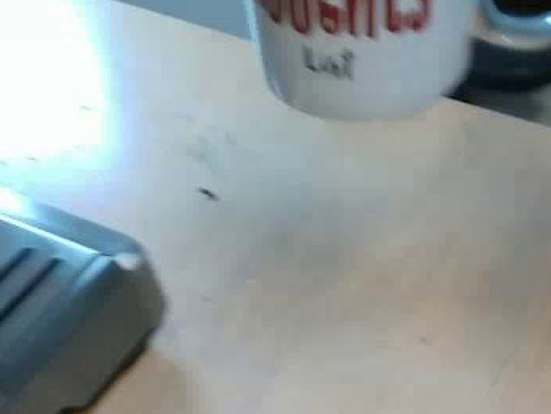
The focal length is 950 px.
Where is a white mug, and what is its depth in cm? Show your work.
Pixel: (360, 24)
Endpoints: (251, 30), (471, 30)
Span in pixels = 471 − 251 = 220 px
True span ≈ 7.7 cm
Distance = focal length × true span / span in pixels = 950 × 7.7 / 220 = 33.2 cm
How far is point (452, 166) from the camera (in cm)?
59.7
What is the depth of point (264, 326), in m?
0.499
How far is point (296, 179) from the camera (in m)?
0.581
